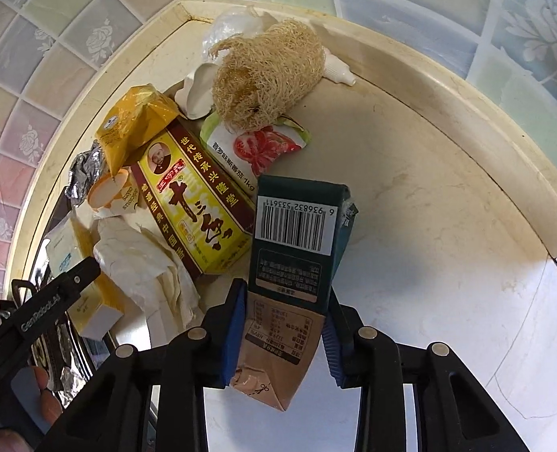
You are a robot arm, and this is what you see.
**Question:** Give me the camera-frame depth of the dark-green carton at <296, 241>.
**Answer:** 0.081 m

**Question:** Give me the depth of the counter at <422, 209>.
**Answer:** 0.111 m

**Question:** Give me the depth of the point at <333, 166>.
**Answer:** 0.128 m

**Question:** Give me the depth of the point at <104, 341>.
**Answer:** 0.154 m

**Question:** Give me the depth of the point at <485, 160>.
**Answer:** 0.103 m

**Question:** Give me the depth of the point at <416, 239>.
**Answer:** 0.110 m

